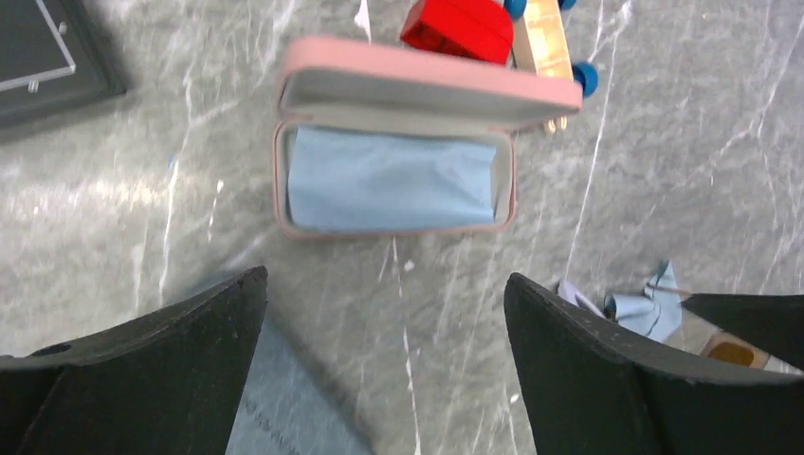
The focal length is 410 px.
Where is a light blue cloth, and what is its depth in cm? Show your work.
Pixel: (373, 182)
Opposite edges: (389, 230), (394, 136)
Apparent size = √((394 - 389)² + (230 - 136)²) = 94 px
Actual size ≈ 6.0 cm
Depth = focal length · actual size / apparent size = 410 · 6.0 / 94 = 26.2 cm
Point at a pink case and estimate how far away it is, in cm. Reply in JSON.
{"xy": [358, 85], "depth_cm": 19.2}
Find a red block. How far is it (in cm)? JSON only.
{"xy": [453, 27], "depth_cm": 24.5}
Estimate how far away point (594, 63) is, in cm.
33.1
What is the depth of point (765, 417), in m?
0.05
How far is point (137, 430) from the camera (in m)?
0.08
